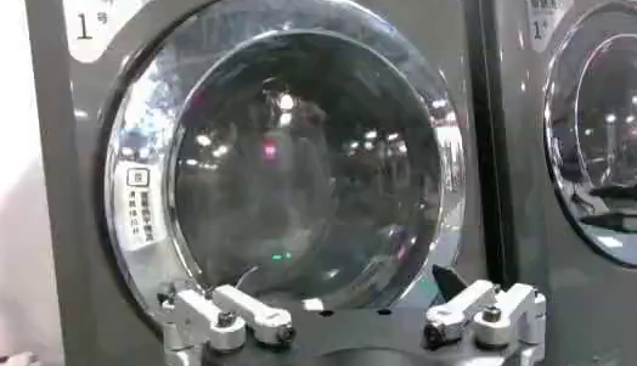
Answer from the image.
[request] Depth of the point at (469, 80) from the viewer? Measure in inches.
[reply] Around 28.7 in
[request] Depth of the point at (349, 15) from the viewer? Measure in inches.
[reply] Around 23.1 in
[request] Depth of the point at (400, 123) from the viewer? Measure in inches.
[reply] Around 25.4 in
